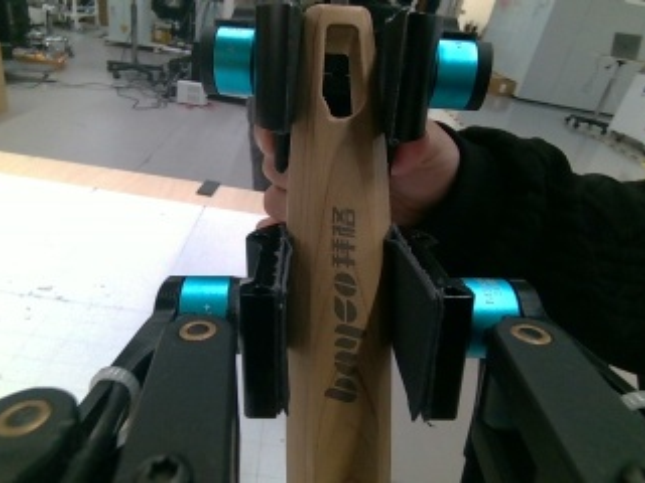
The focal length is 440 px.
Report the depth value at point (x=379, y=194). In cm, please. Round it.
around 9 cm

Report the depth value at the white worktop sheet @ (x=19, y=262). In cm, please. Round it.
around 36 cm

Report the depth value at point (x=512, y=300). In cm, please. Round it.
around 8 cm

